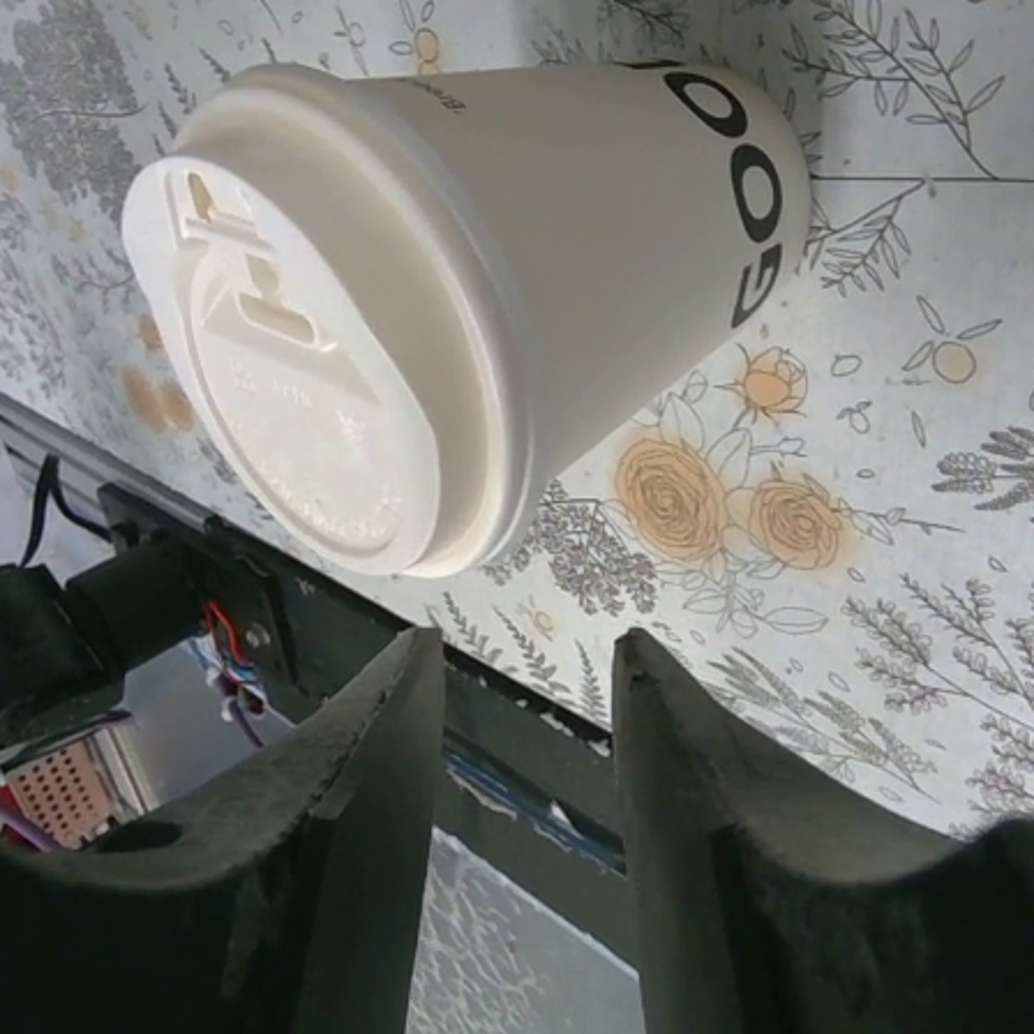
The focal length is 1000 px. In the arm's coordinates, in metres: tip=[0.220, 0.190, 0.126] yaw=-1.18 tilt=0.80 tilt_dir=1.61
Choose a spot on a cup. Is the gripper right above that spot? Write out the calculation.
Cup: pixel (451, 257)
Spot straight below the gripper: (913, 359)
Error right in the image: about -0.023 m
Error up in the image: about 0.050 m
Image right, in the arm's axes = (cos(yaw), sin(yaw)) = (cos(-1.18), sin(-1.18)) = (0.381, -0.925)
Image up, in the arm's axes = (-sin(yaw), cos(yaw)) = (0.925, 0.381)
Move = error right * image right + error up * image up = -0.023 * (0.381, -0.925) + 0.050 * (0.925, 0.381) = (0.037, 0.040) m
Target = tip + move = (0.220, 0.190) + (0.037, 0.040) = (0.257, 0.230) m
Length of the move = sqrt(0.037^2 + 0.040^2) = 0.054 m
Lined up (within 0.02 m)? 0.054 >= 0.02, so no
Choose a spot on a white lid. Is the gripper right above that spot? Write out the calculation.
White lid: pixel (335, 354)
Spot straight below the gripper: (913, 359)
Error right in the image: about -0.037 m
Error up in the image: about 0.035 m
Image right, in the arm's axes = (cos(yaw), sin(yaw)) = (cos(-1.18), sin(-1.18)) = (0.381, -0.925)
Image up, in the arm's axes = (-sin(yaw), cos(yaw)) = (0.925, 0.381)
Move = error right * image right + error up * image up = -0.037 * (0.381, -0.925) + 0.035 * (0.925, 0.381) = (0.018, 0.048) m
Target = tip + move = (0.220, 0.190) + (0.018, 0.048) = (0.238, 0.238) m
Length of the move = sqrt(0.018^2 + 0.048^2) = 0.051 m
Lined up (within 0.02 m)? 0.051 >= 0.02, so no
